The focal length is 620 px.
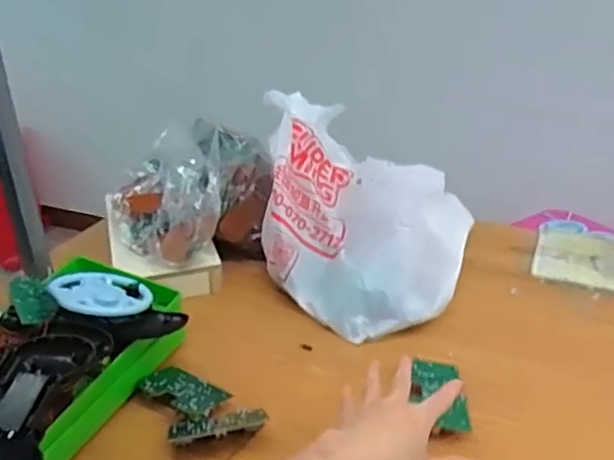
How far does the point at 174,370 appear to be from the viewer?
0.65 m

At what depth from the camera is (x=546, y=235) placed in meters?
0.91

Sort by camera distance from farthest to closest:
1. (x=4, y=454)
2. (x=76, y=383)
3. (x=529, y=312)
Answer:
(x=529, y=312)
(x=76, y=383)
(x=4, y=454)

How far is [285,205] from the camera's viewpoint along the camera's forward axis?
771 millimetres

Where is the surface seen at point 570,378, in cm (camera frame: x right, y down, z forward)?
(32.2, 18.2, 76.1)

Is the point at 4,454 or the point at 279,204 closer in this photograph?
the point at 4,454

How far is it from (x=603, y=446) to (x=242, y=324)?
44.9cm

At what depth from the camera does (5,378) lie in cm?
53.4

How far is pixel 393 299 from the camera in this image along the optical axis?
27.94 inches

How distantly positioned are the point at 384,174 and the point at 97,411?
1.499 feet

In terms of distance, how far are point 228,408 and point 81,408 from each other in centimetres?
13.6

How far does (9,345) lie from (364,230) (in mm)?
416

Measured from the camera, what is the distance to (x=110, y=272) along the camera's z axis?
0.70 m

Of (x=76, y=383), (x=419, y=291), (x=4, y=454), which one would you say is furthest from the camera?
(x=419, y=291)

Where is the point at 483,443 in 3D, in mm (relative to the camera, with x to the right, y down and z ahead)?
(218, 264, 766)

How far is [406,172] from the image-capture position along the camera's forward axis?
826 millimetres

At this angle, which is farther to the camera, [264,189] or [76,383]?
[264,189]

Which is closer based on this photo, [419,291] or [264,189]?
[419,291]

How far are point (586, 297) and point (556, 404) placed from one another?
14.0 centimetres

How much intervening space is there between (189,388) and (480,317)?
38.5cm

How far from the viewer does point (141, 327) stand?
2.017 feet

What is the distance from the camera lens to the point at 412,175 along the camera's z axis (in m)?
0.83

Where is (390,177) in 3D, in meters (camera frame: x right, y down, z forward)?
(0.109, -0.069, 0.814)
